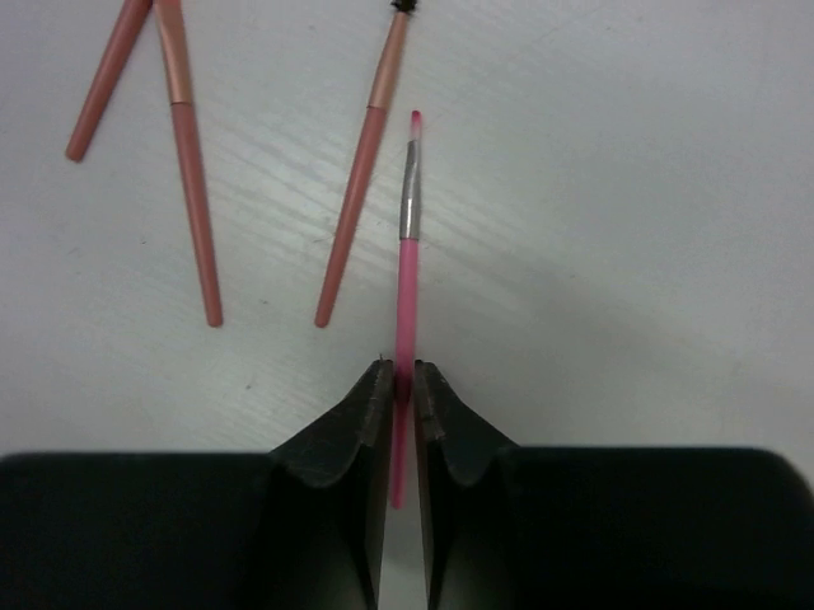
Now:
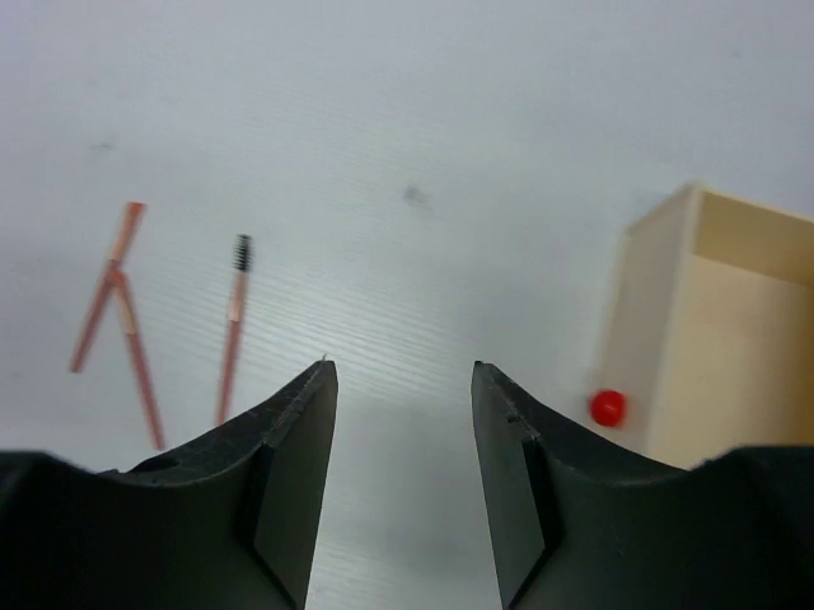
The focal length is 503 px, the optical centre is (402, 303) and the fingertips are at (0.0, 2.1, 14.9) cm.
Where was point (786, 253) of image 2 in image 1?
out of view
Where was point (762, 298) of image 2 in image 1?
out of view
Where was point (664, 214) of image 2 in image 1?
out of view
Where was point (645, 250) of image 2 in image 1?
out of view
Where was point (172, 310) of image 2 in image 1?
[258, 69]
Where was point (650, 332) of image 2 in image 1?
out of view
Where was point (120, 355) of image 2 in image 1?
[160, 142]
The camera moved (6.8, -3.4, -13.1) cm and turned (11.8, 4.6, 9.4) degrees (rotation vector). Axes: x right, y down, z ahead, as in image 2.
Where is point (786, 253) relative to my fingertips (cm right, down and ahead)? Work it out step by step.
Match in image 1: out of view, so can't triangulate
Depth ≈ 27.0 cm
Right of the camera ≈ 21.0 cm
Down from the camera ≈ -2.7 cm
From the fingertips = (right, down, depth) - fingertips = (21.0, -2.7, 27.0) - (0.0, 2.1, 14.9) = (21.0, -4.8, 12.1) cm
Between the fingers? no
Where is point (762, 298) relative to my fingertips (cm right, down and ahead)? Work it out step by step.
Match in image 1: out of view, so can't triangulate
Depth ≈ 29.9 cm
Right of the camera ≈ 21.7 cm
Down from the camera ≈ -0.3 cm
From the fingertips = (right, down, depth) - fingertips = (21.7, -0.3, 29.9) - (0.0, 2.1, 14.9) = (21.7, -2.4, 15.0) cm
Between the fingers? no
